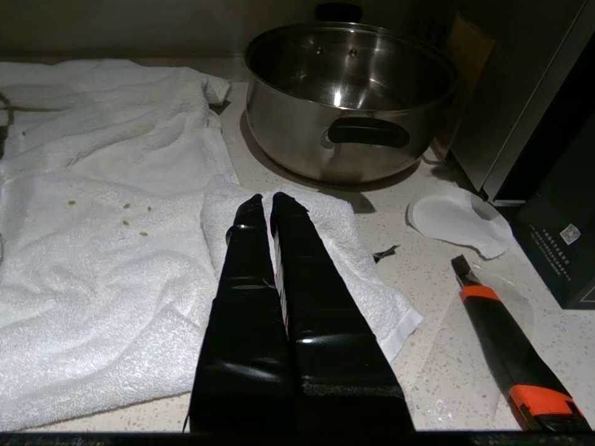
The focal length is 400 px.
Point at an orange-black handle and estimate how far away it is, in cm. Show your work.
Pixel: (507, 347)
Edges: (489, 365), (528, 339)
Apparent span = √((528 − 489)² + (365 − 339)²) = 47 px
True span ≈ 3.7 cm
Depth = focal length × true span ÷ apparent span = 400 × 3.7 ÷ 47 = 31.5 cm
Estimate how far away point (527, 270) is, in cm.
39.7
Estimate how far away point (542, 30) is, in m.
0.354
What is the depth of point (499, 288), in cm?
37.5
